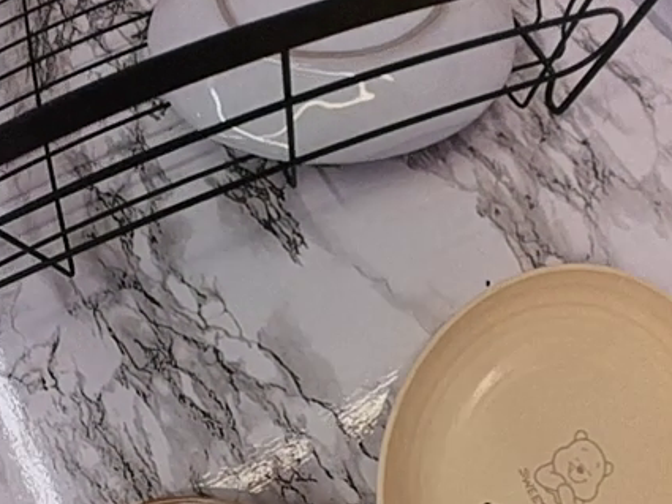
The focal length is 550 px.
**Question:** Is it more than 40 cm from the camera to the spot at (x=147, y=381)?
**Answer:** no

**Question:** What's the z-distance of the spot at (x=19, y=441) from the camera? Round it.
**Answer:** approx. 24 cm

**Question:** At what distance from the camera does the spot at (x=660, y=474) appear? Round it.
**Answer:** approx. 23 cm

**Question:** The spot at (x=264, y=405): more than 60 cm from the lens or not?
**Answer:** no

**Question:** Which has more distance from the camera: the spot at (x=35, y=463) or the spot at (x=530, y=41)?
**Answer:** the spot at (x=530, y=41)

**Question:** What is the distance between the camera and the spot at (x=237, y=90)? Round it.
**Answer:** approx. 25 cm

